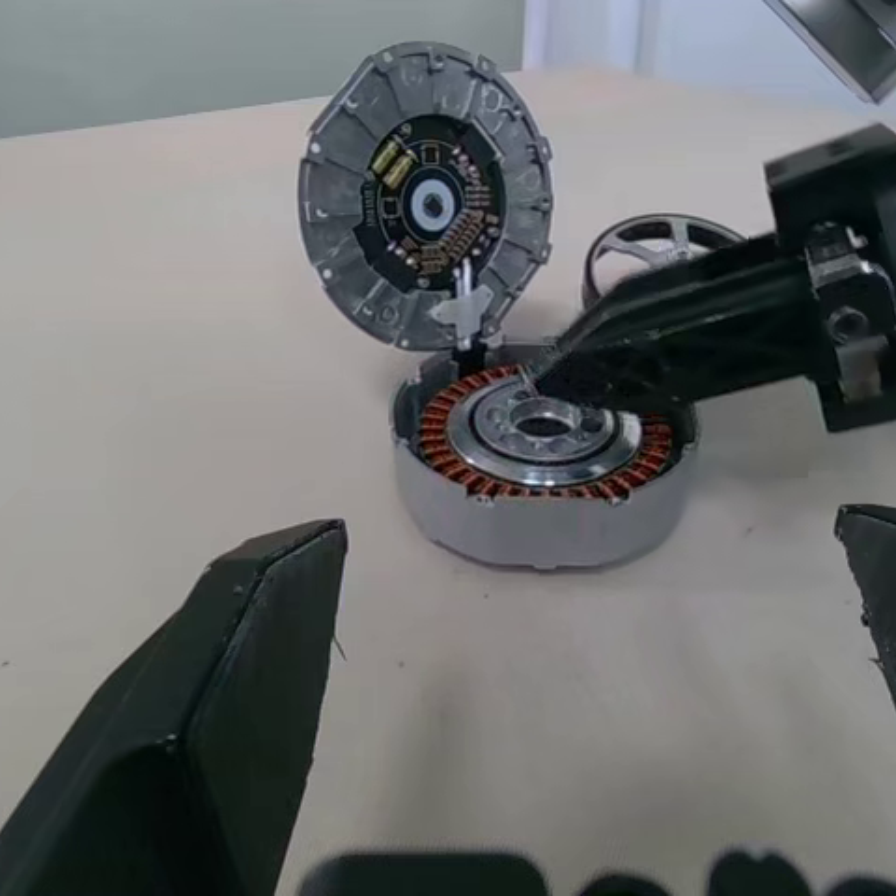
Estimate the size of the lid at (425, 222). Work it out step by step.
True span ≈ 7.6 cm
Endpoints: (425, 43), (425, 350)
Apparent span = 350 − 43 = 307 px
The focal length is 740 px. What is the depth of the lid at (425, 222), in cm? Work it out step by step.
Depth = focal length × true span ÷ apparent span = 740 × 7.6 ÷ 307 = 18.3 cm
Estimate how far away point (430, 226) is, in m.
0.198
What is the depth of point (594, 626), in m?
0.177
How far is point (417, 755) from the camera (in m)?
0.147
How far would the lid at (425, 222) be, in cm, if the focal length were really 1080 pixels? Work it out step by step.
Depth = focal length × true span ÷ apparent span = 1080 × 7.6 ÷ 307 = 26.7 cm
